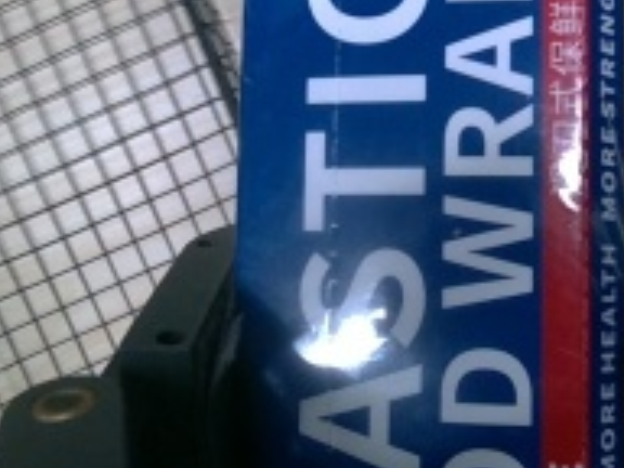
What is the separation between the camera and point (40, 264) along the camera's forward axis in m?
0.290

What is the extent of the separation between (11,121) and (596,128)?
25.9 centimetres

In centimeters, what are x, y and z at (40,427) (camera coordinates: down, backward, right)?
(1.8, -6.7, -2.5)

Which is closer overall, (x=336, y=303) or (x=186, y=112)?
(x=336, y=303)

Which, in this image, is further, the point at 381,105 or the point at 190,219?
the point at 190,219

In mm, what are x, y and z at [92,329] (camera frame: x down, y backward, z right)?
(39, -292, -88)

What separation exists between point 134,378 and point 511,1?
0.190 feet

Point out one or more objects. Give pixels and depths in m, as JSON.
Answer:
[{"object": "plastic food wrap box", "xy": [433, 245], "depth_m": 0.079}]

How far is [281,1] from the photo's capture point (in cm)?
8.5

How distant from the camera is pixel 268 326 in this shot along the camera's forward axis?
0.084 m

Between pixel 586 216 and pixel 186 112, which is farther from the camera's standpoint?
pixel 186 112

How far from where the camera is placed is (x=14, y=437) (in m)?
0.066

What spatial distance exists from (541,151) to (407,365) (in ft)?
0.092

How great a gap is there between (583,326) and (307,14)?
48mm

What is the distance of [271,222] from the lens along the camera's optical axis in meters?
0.084

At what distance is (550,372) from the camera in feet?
0.247

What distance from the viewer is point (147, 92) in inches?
11.02

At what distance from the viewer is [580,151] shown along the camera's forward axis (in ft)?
0.249
